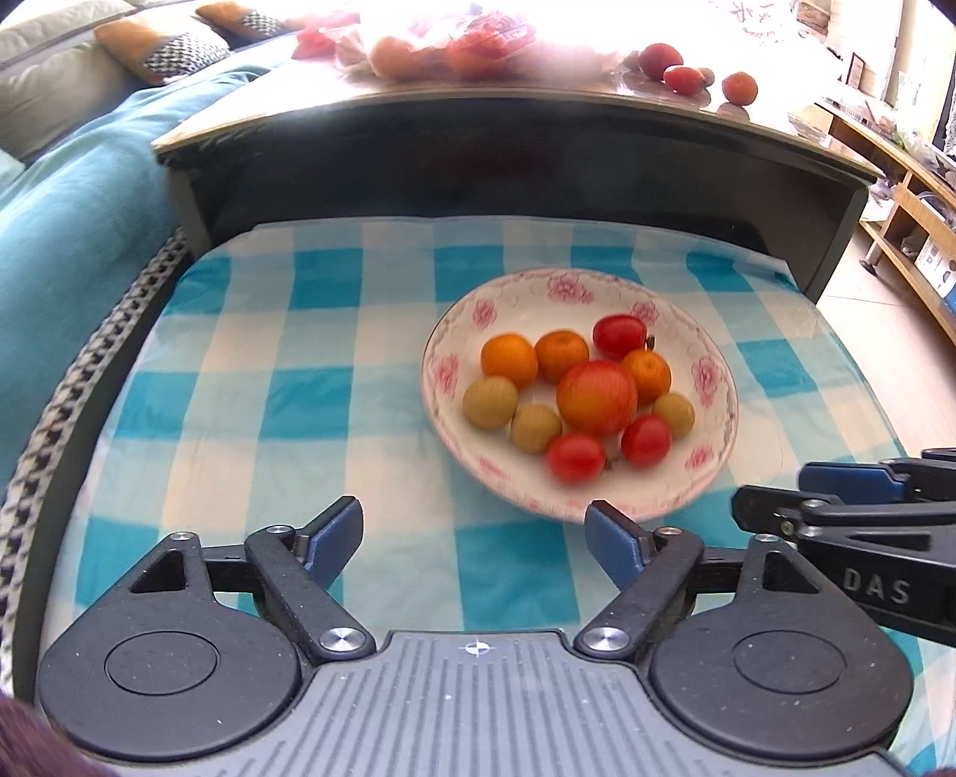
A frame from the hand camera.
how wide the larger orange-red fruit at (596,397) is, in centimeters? 4.3 centimeters, roughly.
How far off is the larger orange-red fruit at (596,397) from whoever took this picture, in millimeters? Its depth is about 222 millimeters.
